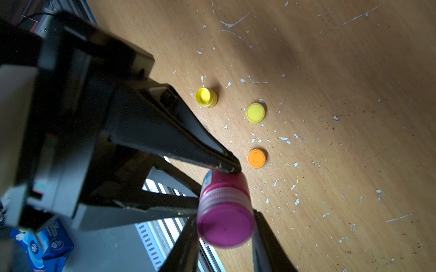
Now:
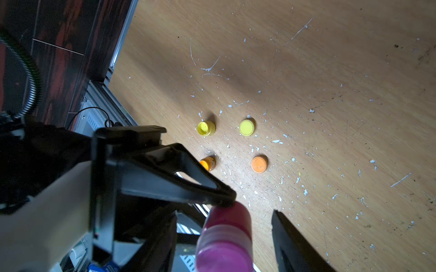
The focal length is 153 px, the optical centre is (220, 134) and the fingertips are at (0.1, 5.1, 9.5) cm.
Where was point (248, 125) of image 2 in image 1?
[257, 110]
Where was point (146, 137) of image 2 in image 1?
[141, 63]
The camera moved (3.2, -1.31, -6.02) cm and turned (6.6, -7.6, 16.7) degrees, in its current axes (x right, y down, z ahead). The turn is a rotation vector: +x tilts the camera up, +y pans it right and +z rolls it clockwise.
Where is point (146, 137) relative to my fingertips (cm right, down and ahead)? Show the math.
Same point in image 1: (141, 63)
Lens distortion: small, but non-square pixels can throw off triangulation
Depth ~ 12.9 cm
Right of the camera = (x - centre x) * depth / focal length = (146 - 220) * 12.9 / 153 = -6.2 cm
Down from the camera = (y - centre y) * depth / focal length = (137 - 134) * 12.9 / 153 = 0.3 cm
Offset = (right, down, depth) - fingertips = (-6.2, 0.3, 12.9) - (0.1, 5.1, 9.5) = (-6.3, -4.8, 3.4) cm
Between the fingers? no
